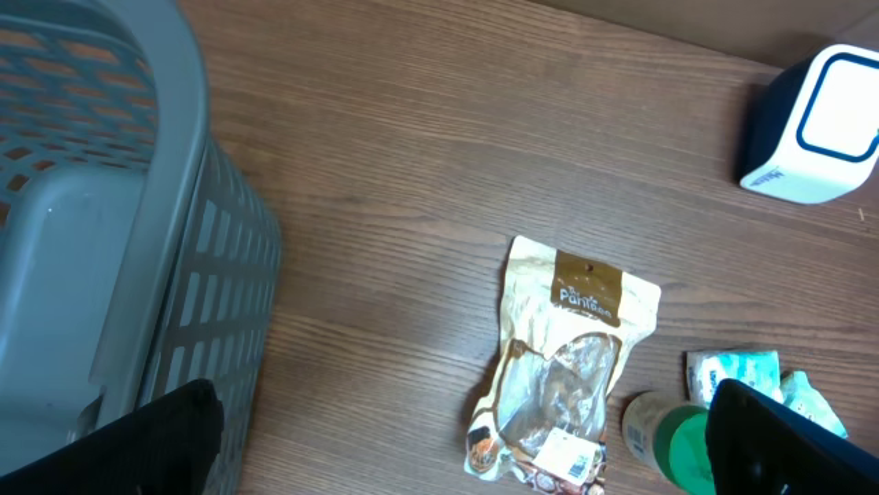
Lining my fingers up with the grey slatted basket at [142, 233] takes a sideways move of 104 mm to the left.
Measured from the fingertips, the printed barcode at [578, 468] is 353 mm away.
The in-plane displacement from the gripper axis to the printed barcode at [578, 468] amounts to 120 mm to the right and 270 mm down.
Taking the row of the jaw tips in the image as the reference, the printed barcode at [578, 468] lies below it.
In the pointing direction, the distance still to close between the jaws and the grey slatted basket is 70 mm.
